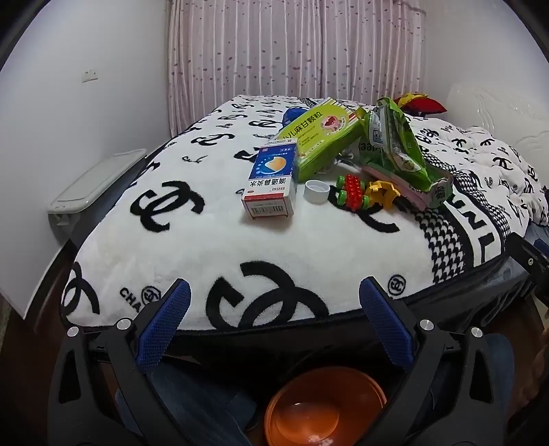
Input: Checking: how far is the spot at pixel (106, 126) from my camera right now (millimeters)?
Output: 1067
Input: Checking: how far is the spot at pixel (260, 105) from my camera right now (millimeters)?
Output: 954
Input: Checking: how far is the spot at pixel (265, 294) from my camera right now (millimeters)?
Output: 195
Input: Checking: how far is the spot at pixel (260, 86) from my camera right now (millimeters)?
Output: 1971
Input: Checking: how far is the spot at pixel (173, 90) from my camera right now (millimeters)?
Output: 1836
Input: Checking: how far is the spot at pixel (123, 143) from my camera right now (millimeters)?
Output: 1330
